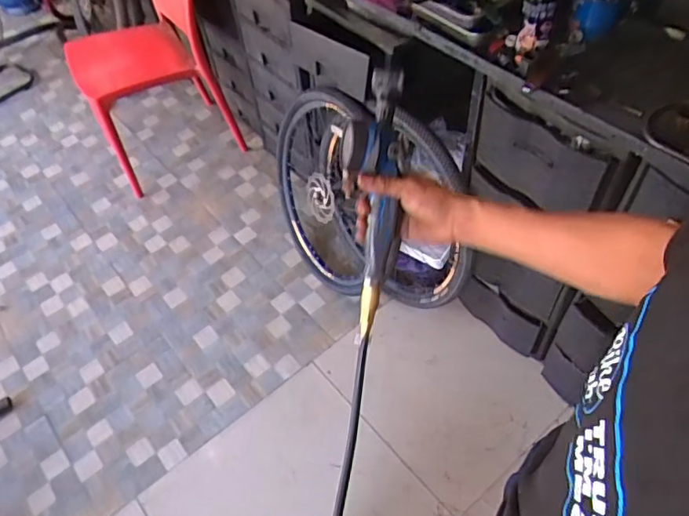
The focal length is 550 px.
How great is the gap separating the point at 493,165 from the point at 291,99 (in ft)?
2.881

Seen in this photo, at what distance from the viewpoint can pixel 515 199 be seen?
1208 millimetres

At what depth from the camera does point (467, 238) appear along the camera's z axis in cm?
63.8

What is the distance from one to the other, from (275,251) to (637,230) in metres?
1.516

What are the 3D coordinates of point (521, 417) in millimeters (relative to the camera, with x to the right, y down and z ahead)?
(490, 442, 1523)

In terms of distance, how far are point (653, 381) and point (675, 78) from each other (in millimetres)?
974

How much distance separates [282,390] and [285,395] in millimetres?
16

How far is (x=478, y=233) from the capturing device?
621mm

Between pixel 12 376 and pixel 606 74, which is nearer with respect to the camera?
pixel 606 74

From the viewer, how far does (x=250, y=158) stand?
2265 millimetres

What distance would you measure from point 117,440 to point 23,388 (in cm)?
38.6

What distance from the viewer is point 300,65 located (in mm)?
1671

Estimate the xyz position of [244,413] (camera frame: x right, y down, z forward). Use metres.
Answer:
(-0.296, 0.460, 1.626)

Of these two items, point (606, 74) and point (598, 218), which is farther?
point (606, 74)

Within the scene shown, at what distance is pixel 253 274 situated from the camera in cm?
190.6

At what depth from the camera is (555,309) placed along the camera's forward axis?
144.5cm

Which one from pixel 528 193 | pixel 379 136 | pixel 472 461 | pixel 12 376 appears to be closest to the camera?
pixel 379 136

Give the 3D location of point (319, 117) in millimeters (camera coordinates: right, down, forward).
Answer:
(-80, -458, 1790)

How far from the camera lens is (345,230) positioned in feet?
6.142

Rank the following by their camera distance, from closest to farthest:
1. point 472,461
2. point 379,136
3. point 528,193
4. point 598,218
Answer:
point 598,218 < point 379,136 < point 528,193 < point 472,461

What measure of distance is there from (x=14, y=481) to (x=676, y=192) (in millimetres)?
1745

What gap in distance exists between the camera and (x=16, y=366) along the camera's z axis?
175.6 centimetres
